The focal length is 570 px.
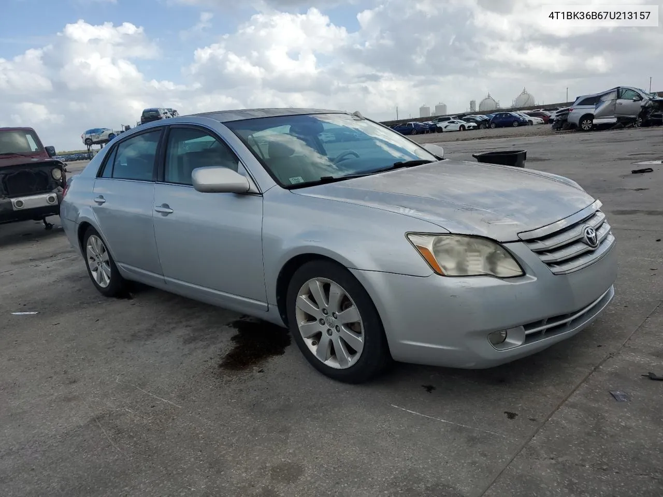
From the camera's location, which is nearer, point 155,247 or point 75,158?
point 155,247

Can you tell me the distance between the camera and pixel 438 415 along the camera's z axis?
9.27 feet

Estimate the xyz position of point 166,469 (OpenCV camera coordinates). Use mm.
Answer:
(-746, 996, 2588)

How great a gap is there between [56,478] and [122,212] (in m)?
2.52

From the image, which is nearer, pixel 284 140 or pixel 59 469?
pixel 59 469

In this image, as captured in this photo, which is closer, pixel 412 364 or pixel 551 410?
pixel 551 410

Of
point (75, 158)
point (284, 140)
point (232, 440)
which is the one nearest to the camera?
point (232, 440)

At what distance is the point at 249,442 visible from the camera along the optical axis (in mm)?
2738

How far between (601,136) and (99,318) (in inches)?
762

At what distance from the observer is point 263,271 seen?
11.3ft

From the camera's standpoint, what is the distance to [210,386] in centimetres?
338

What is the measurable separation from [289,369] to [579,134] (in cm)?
2202

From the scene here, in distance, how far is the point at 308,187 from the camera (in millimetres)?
3471

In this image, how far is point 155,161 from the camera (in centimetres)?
448

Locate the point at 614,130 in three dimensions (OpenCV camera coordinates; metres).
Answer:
(11.29, -4.72, 22.89)

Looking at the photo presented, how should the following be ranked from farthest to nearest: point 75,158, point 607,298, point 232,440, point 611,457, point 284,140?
point 75,158, point 284,140, point 607,298, point 232,440, point 611,457

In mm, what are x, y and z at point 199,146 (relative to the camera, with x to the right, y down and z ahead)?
(-944, -726, 4094)

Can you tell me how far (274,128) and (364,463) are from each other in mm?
2422

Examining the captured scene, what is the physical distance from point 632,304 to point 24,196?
8.79m

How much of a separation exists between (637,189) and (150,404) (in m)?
7.77

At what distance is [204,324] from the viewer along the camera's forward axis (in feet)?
14.5

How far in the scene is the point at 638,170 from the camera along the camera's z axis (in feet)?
33.5

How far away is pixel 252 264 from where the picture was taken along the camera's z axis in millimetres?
3521
